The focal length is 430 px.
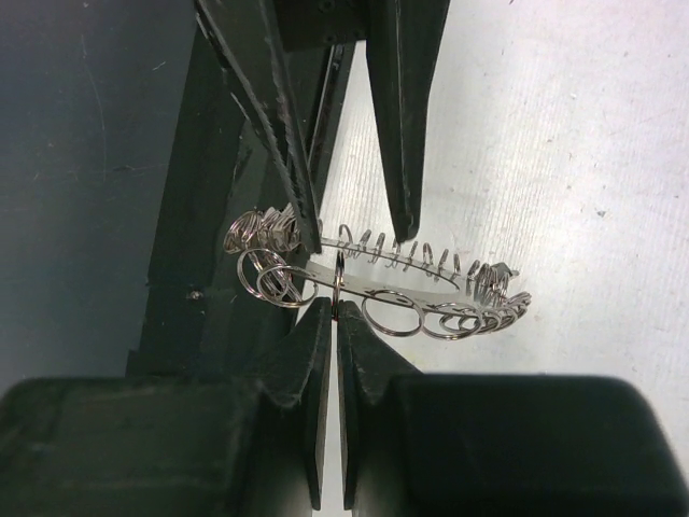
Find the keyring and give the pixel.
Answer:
[425, 282]

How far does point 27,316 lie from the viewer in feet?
1.46

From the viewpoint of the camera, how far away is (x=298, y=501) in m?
0.07

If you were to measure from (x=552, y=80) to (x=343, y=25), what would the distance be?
0.26 m

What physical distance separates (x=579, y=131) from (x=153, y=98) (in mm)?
386

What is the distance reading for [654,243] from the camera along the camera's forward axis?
31.5cm

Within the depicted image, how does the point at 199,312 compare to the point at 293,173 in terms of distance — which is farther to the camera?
the point at 199,312

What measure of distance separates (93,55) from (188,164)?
0.17m

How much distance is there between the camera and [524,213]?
33.6cm

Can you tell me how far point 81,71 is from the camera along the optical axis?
435 mm

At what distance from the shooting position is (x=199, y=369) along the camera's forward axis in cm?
39.7

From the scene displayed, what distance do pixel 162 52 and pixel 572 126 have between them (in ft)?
1.25

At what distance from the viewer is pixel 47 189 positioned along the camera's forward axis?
1.449 feet

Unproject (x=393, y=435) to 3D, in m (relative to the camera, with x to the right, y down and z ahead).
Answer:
(0.005, 0.018, 0.044)

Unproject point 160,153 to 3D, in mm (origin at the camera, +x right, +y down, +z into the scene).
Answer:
(-177, -101, 411)

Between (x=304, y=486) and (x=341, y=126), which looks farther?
(x=341, y=126)

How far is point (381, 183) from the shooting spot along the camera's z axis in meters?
0.36

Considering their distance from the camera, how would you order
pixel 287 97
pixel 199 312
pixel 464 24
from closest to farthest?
pixel 287 97 → pixel 464 24 → pixel 199 312
